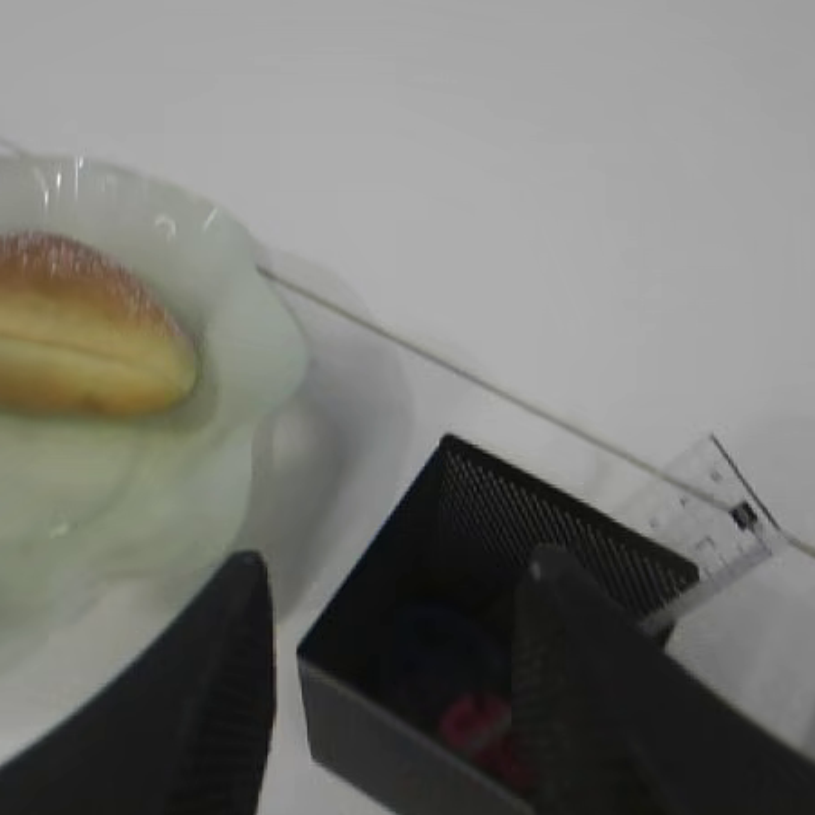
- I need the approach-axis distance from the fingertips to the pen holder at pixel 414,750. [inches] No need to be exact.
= 2
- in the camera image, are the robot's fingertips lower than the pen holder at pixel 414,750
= no
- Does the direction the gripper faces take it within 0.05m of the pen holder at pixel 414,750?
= no
